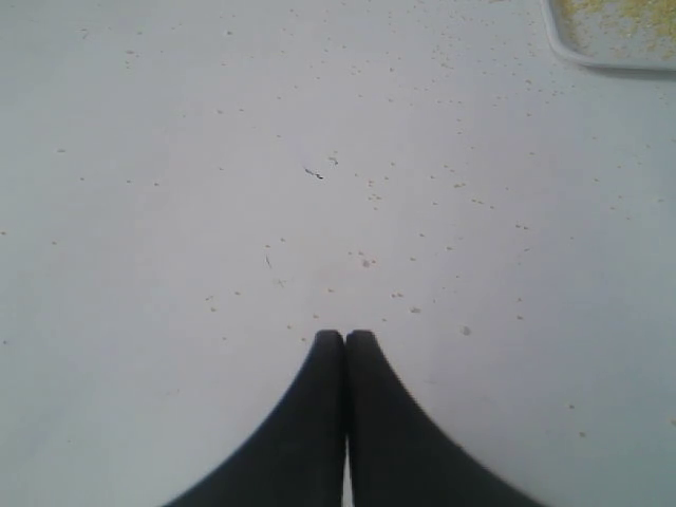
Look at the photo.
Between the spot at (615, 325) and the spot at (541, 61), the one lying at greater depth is the spot at (541, 61).
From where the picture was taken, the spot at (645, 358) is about 23.4 cm away.
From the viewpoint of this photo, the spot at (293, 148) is 33.4 cm away.
